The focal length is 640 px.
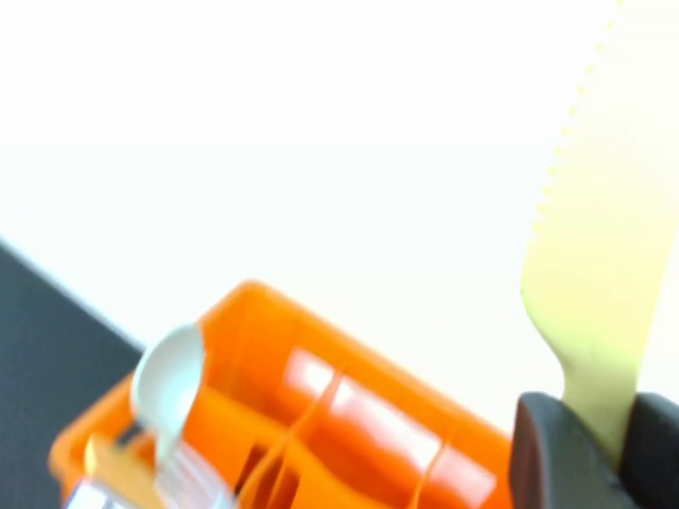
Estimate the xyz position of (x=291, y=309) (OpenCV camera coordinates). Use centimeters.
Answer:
(-2.4, 2.1, 33.5)

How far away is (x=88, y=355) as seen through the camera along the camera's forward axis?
1.456ft

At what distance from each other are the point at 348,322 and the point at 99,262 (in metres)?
0.205

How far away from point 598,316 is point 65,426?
367 millimetres

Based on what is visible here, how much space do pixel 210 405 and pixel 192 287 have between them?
155 mm

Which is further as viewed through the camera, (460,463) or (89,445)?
(460,463)

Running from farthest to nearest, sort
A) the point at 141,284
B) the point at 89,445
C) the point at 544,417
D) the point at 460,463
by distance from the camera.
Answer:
the point at 141,284, the point at 460,463, the point at 89,445, the point at 544,417

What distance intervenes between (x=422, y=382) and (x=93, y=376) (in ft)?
0.761

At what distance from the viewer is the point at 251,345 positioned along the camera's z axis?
0.356 m

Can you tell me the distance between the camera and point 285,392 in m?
0.366

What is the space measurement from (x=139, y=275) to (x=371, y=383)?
205 mm

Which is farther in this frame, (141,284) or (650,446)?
(141,284)

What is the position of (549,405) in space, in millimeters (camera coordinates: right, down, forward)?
(35, 23, 108)

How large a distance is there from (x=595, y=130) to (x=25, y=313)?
0.438 m

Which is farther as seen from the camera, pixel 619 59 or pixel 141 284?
pixel 141 284

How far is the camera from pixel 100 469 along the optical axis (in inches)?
9.61

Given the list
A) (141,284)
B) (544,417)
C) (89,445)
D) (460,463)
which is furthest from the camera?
(141,284)

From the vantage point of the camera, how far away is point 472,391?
35.2 cm

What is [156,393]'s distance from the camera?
277 millimetres

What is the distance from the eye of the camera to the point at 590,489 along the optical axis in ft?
0.276

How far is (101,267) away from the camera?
0.471 meters

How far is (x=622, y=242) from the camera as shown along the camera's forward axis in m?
0.112

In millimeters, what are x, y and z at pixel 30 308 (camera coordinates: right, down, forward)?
(-217, 28, 459)
